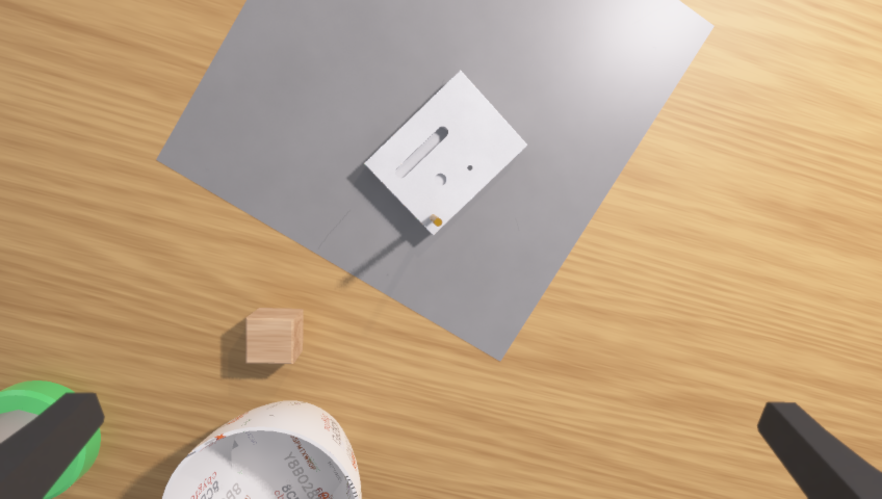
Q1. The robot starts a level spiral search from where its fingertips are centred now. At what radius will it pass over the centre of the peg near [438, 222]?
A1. around 2.4 cm

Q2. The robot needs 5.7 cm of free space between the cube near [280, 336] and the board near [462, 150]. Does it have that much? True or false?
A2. true

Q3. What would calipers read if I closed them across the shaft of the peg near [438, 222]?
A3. around 0.5 cm

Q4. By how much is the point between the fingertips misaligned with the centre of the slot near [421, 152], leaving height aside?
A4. around 6.7 cm

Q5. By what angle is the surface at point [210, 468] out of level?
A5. around 74°

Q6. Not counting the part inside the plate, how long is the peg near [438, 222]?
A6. around 6.4 cm

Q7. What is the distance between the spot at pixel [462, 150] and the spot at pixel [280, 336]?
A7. around 18.9 cm

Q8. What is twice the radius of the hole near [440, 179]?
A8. around 0.9 cm

